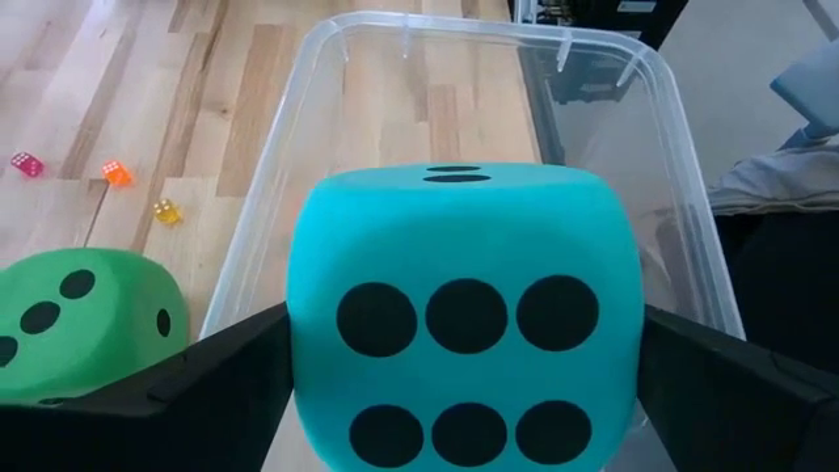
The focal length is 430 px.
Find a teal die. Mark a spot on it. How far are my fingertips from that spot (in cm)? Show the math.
Where the fingertips would meet: pixel (462, 313), depth: about 11.0 cm
Teal die: pixel (466, 329), depth: about 8.7 cm
Ahead = object depth - fingertip depth = 8.7 - 11.0 = -2.3 cm
Right of the fingertips: about -0.1 cm
Down from the fingertips: about 0.0 cm
Distance = sqrt(ahead^2 + right^2 + down^2) = sqrt((-2.3)^2 + (-0.1)^2 + 0.0^2) = 2.3 cm
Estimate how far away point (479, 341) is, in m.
0.09
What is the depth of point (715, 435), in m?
0.07
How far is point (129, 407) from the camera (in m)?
0.06
